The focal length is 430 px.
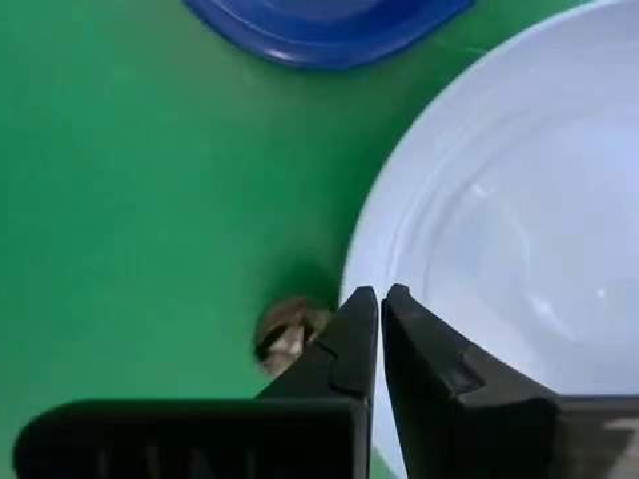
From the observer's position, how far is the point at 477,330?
203 millimetres

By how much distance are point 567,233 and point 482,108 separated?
0.245 ft

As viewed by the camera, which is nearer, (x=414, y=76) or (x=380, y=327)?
(x=380, y=327)

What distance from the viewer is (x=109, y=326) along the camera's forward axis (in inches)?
8.67

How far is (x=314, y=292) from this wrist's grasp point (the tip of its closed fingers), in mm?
102

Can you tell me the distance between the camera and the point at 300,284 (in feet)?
0.684

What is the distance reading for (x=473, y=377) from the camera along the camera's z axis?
6.1 centimetres

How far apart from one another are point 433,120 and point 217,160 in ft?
0.312

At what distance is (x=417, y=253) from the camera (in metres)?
0.195

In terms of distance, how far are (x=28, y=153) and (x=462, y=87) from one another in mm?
188

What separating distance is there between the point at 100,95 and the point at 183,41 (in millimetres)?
44

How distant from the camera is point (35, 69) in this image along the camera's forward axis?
0.190 metres

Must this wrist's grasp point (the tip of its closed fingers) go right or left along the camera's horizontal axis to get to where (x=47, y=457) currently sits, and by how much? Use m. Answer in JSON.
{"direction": "left", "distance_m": 0.040}

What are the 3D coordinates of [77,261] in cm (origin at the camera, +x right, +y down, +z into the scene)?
(-11.4, 1.0, 21.1)

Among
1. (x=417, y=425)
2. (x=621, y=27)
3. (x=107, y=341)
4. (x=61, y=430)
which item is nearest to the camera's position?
(x=61, y=430)

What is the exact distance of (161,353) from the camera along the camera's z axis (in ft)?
0.734

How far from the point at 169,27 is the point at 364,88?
8.4 cm

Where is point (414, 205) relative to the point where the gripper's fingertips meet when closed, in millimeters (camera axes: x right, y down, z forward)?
(24, -33, 78)

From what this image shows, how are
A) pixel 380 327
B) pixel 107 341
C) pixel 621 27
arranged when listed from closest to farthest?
pixel 380 327
pixel 621 27
pixel 107 341

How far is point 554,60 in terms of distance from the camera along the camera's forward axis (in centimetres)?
16.4

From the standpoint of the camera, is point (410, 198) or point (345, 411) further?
point (410, 198)

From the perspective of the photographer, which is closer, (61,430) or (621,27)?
(61,430)

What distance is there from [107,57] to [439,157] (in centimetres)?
14.7

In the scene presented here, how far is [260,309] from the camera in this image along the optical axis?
0.215 metres

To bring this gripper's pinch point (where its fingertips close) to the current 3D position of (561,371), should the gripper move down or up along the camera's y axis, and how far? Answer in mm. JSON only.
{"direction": "down", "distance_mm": 48}

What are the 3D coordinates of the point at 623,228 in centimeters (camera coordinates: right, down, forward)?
(14.3, -0.5, 19.3)

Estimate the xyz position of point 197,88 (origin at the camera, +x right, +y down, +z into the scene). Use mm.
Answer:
(-51, -64, 187)
